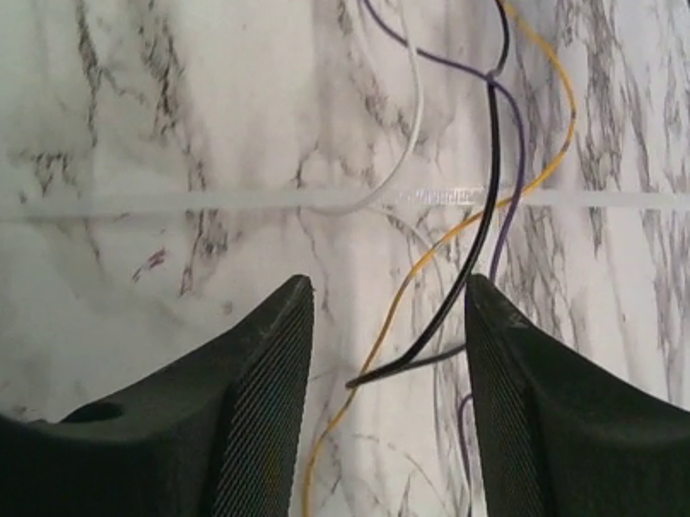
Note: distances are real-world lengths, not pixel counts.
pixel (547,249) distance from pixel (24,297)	25.2 cm
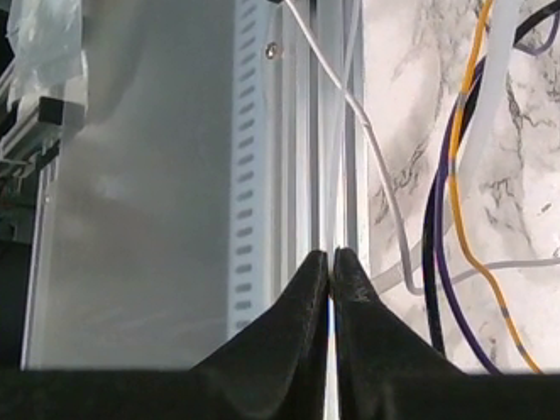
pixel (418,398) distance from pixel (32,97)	78.3 cm
